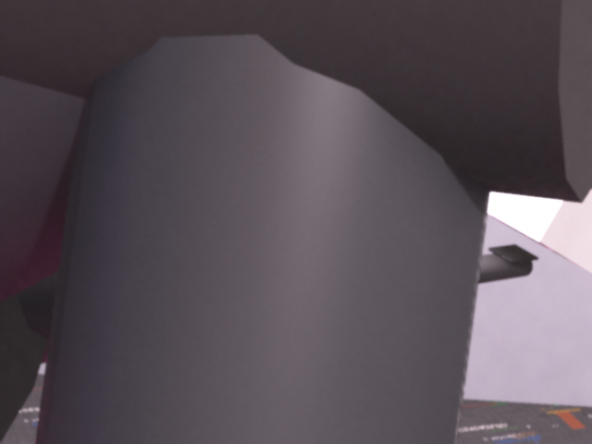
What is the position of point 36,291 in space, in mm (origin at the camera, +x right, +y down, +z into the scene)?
(-61, 16, 334)

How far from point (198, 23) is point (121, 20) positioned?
0.013 meters

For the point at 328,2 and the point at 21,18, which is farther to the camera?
the point at 21,18

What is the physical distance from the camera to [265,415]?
21.7 centimetres

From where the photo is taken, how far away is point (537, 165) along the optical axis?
0.220 meters

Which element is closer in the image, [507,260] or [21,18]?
[21,18]

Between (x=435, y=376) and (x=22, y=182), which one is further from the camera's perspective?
(x=22, y=182)

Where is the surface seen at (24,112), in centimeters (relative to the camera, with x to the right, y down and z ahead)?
(-4.7, -1.9, 24.6)

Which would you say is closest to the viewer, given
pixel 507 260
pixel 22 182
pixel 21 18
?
pixel 21 18

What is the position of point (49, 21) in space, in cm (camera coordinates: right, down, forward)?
(-4.0, -3.2, 22.9)

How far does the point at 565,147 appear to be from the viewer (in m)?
0.216

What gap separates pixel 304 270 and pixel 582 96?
0.173 ft

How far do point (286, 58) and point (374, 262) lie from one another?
3.4 cm

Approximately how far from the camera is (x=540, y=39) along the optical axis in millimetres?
201

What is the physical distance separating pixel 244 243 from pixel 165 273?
0.55 inches

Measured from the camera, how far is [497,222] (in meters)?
3.240

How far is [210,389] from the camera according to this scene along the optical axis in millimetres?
216

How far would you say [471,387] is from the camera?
3362 millimetres

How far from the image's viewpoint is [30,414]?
127.12 inches

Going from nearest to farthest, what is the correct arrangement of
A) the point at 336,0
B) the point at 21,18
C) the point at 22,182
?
the point at 336,0 < the point at 21,18 < the point at 22,182

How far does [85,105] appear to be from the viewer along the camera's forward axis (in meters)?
0.242

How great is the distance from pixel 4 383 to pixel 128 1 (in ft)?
0.448

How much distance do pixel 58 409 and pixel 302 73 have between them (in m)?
0.069
